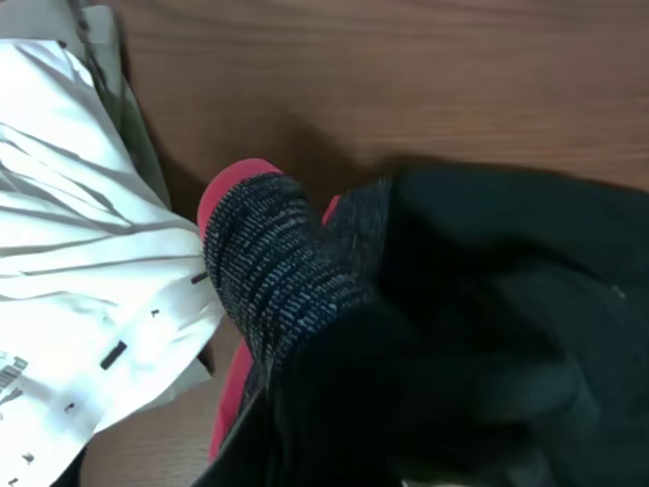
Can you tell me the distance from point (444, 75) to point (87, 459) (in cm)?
36.5

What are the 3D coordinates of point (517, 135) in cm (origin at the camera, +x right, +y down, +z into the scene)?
(14.3, -8.0, 33.9)

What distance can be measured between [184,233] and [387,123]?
188 mm

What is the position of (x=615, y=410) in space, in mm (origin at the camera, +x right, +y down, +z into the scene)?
(180, 104, 285)

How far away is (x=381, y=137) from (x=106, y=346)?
0.233 metres

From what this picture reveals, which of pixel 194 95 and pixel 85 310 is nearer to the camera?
pixel 85 310

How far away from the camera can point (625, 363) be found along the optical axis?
0.938 ft

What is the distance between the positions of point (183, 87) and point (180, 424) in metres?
0.237

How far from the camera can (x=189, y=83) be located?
1.058 feet

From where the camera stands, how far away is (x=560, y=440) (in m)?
0.275

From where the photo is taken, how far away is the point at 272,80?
0.330 metres

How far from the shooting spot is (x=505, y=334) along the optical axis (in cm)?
27.9

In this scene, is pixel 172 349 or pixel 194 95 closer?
pixel 172 349

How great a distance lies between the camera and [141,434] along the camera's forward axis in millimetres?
264

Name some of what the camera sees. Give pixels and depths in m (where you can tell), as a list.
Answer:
- grey waistband [275,271]
- shirt [15,271]: 0.178 m

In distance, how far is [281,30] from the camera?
0.340 m

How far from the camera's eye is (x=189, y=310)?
20.6 centimetres

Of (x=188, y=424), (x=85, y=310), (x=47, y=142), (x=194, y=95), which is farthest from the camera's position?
(x=194, y=95)
